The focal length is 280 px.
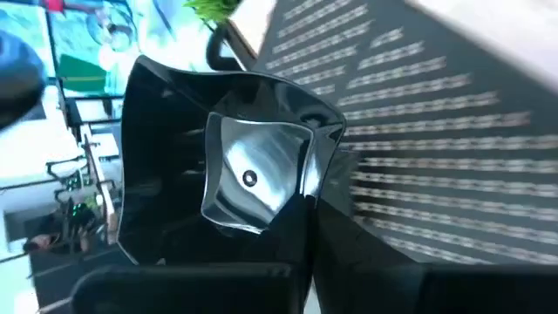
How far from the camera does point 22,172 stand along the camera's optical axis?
128.43 inches

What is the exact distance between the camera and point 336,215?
0.281 ft

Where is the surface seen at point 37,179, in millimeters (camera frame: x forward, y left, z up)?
(3295, 2877, -229)

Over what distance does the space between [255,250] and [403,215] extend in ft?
0.490

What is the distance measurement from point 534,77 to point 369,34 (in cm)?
9.1

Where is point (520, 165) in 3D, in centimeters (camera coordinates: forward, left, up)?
(13.1, -11.3, -0.3)

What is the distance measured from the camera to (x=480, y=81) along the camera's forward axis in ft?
0.451

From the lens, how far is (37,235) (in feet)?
10.528

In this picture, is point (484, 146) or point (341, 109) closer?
point (484, 146)

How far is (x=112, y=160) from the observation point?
136.22 inches

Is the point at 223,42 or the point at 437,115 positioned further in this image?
the point at 223,42

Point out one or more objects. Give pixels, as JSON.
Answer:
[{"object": "wavy square plate", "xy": [254, 175]}]

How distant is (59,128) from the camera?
353.7 cm

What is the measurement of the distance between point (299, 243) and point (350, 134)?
0.150 metres

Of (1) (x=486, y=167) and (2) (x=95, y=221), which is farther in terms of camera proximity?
(2) (x=95, y=221)

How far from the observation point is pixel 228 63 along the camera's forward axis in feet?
2.002

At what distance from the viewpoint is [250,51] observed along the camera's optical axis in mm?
534

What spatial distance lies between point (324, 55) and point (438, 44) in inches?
3.21
